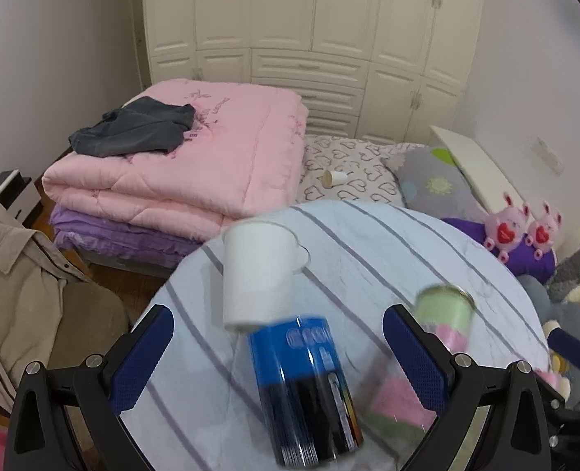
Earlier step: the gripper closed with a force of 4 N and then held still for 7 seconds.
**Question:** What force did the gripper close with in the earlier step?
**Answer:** The gripper closed with a force of 4 N.

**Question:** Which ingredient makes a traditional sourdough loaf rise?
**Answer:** A fermented flour-and-water starter

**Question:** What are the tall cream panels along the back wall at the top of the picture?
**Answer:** Cupboard or wardrobe doors

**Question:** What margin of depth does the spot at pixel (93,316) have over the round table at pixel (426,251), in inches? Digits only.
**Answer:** 6.0

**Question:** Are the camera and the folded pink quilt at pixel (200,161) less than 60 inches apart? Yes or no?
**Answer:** Yes

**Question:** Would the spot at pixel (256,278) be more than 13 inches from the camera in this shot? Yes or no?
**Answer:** No

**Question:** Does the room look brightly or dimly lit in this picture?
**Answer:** The room looks brightly lit.

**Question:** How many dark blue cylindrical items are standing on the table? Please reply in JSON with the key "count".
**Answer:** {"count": 1}

